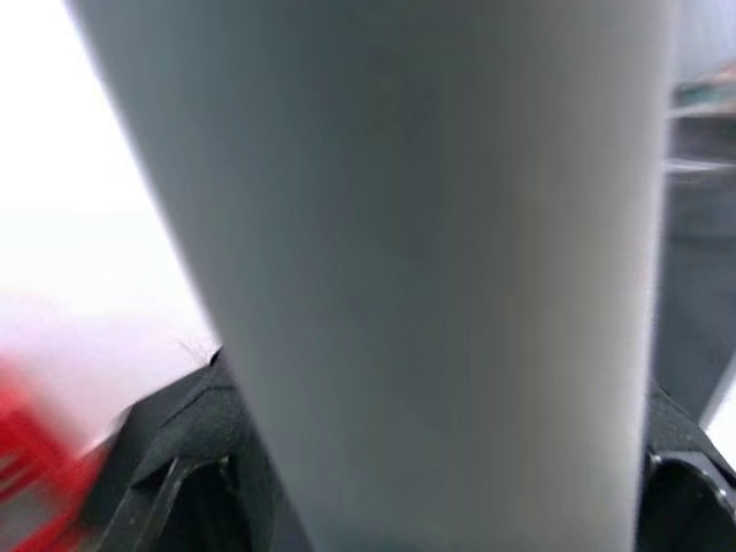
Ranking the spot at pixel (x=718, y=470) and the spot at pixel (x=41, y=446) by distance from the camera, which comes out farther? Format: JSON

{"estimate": "spot at pixel (x=41, y=446)"}

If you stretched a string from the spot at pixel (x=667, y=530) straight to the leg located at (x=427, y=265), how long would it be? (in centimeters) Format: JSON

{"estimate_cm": 5}

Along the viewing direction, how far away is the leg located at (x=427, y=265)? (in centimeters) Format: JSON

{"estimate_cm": 5}

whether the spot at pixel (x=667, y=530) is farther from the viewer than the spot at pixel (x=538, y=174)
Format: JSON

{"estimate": true}

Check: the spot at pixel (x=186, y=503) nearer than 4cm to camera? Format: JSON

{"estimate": false}

